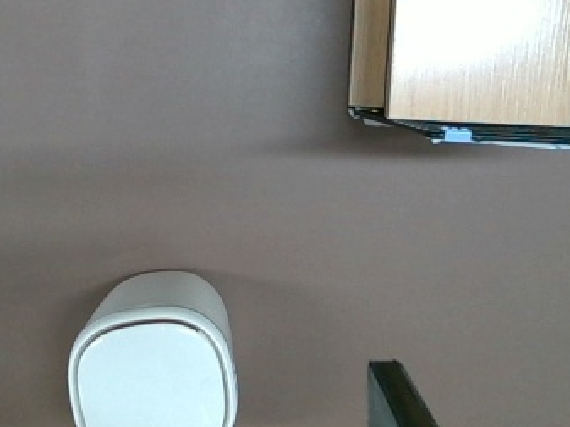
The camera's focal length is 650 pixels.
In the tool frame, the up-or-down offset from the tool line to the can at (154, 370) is 18.1 cm down.
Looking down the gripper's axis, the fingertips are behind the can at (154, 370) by 34.3 cm.
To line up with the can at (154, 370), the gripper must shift left.
